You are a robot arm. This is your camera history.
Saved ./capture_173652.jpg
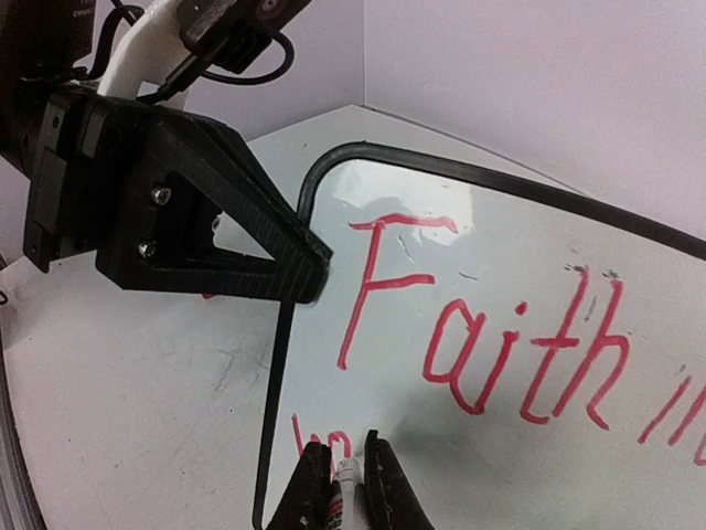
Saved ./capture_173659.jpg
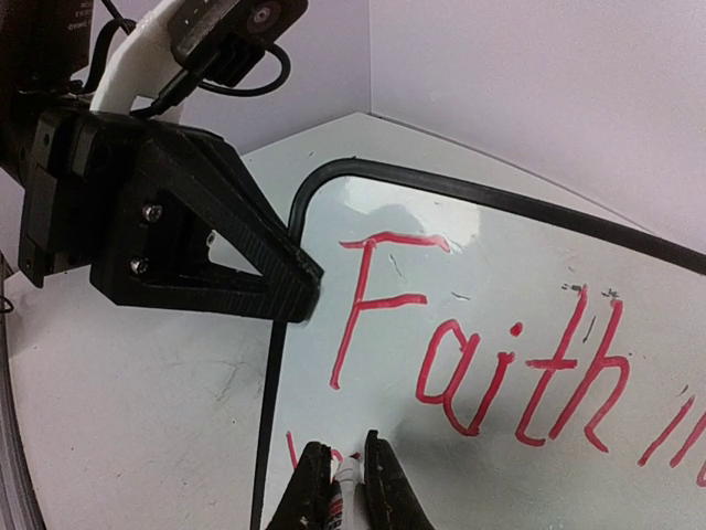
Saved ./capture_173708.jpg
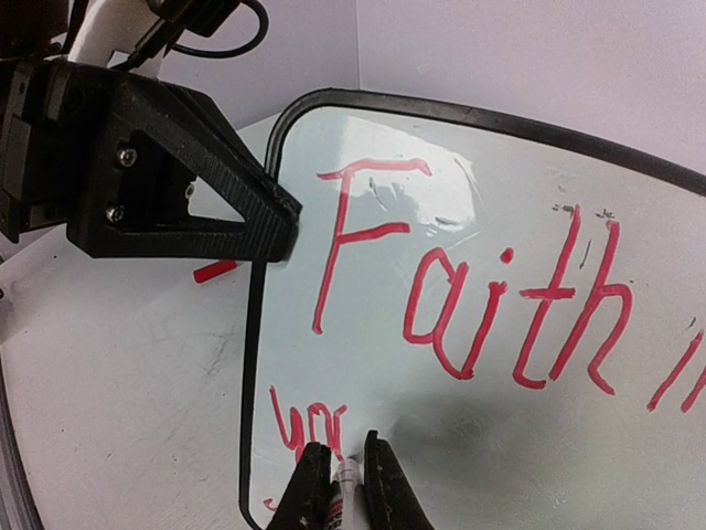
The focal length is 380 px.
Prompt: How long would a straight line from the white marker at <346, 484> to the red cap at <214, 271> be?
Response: 29.9cm

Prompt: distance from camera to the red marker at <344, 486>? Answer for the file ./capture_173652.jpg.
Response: 8.4cm

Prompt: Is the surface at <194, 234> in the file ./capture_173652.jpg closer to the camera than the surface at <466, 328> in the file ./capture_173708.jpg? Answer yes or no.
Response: no

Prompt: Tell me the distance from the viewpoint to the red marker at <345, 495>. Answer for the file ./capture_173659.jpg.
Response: 8.1cm

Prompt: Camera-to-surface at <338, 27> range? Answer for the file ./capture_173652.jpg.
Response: 60.0cm

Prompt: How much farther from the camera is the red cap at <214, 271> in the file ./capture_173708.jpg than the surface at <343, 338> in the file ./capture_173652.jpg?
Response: 22.3cm

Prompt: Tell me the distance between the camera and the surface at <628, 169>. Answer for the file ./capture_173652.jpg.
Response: 42.6cm

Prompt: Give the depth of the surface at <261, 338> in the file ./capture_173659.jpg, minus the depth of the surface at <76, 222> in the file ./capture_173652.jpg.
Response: 21.1cm

